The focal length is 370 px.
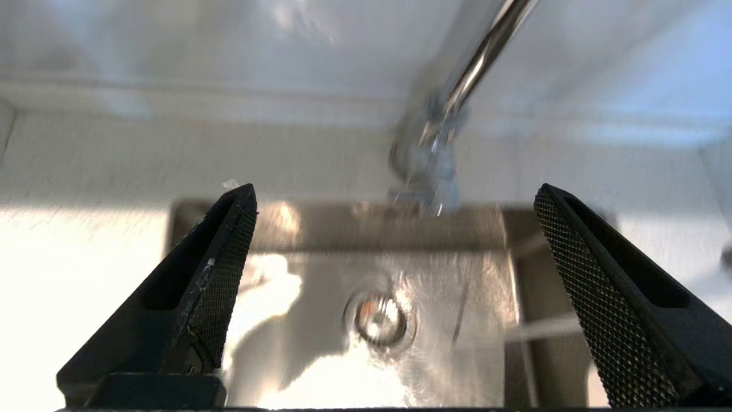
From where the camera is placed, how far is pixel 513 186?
480mm

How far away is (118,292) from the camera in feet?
1.178

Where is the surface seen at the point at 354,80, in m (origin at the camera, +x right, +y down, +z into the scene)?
(-0.012, -0.137, 0.386)

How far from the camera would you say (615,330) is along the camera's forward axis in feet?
0.272

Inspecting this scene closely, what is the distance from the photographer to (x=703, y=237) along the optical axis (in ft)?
1.631

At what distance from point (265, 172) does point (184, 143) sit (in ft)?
0.314

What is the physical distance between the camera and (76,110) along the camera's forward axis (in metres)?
0.397

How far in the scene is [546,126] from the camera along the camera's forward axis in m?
0.479

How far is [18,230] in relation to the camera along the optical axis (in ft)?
1.167

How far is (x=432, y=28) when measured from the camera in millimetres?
321

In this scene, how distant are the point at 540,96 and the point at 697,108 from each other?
0.695 feet

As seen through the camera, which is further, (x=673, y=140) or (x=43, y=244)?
(x=673, y=140)

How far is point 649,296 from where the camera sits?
8.4cm

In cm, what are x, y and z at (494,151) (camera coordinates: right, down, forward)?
(16.9, -7.9, 48.9)

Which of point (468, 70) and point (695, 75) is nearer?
point (468, 70)

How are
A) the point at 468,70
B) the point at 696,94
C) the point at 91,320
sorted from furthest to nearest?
the point at 696,94 → the point at 91,320 → the point at 468,70

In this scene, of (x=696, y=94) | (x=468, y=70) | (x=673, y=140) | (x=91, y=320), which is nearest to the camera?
(x=468, y=70)

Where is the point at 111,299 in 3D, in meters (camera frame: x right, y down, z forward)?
(-0.247, 0.085, 0.356)

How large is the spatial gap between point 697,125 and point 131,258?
71.0 centimetres

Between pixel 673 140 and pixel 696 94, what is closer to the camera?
pixel 696 94

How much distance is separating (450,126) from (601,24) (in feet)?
0.500

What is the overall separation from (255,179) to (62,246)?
0.643ft

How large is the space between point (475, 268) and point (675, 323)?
1.863 ft
